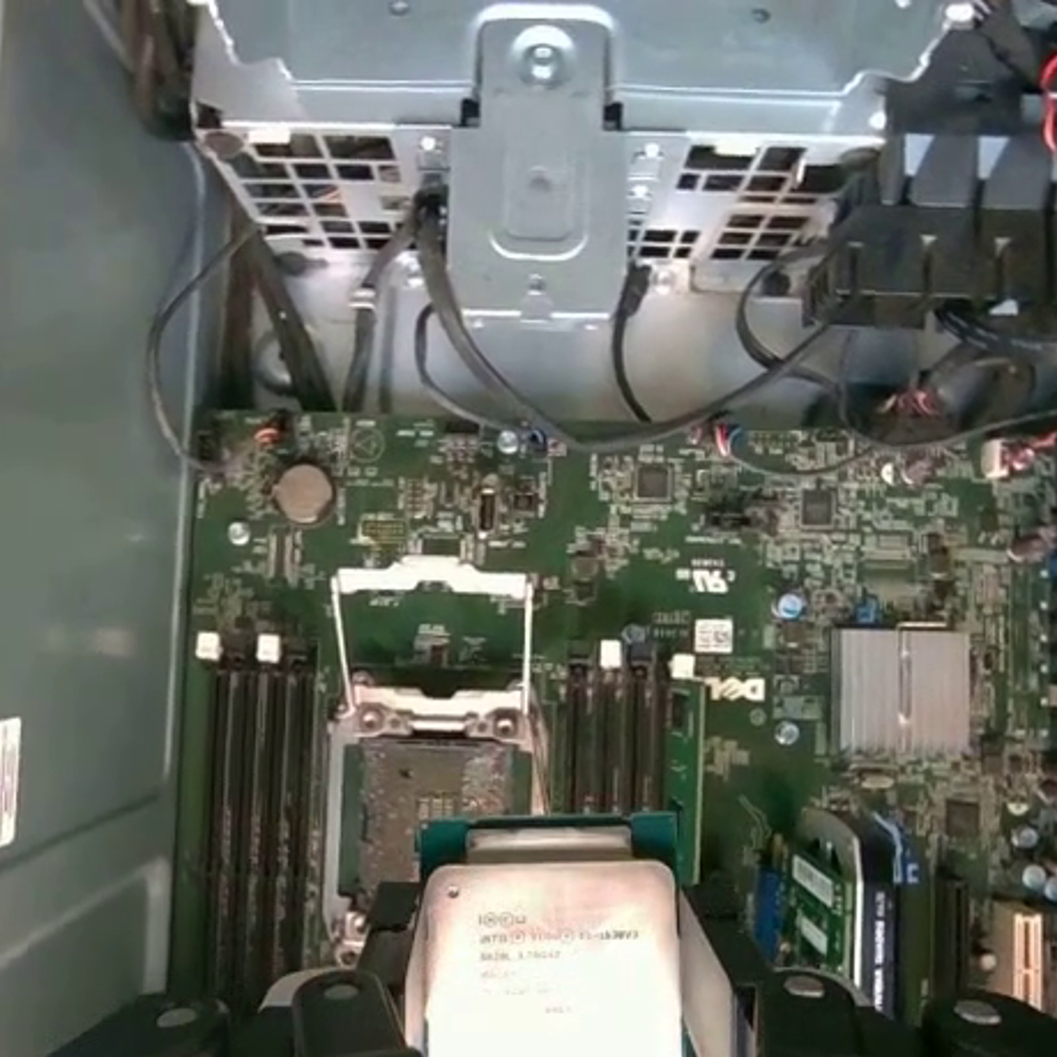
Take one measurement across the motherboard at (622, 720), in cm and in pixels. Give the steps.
Real size ≈ 30.2 cm
Edges: (184, 705), (1049, 735)
Size in the image = √((1049 − 184)² + (735 − 705)²) = 866 px
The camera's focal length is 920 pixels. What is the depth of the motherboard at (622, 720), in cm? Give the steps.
Depth = focal length × real size ÷ size in the image = 920 × 30.2 ÷ 866 = 32.1 cm
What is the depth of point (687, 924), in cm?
14.7
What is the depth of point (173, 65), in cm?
25.4
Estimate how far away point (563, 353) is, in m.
0.340
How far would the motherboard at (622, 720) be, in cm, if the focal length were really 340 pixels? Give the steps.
Depth = focal length × real size ÷ size in the image = 340 × 30.2 ÷ 866 = 11.9 cm
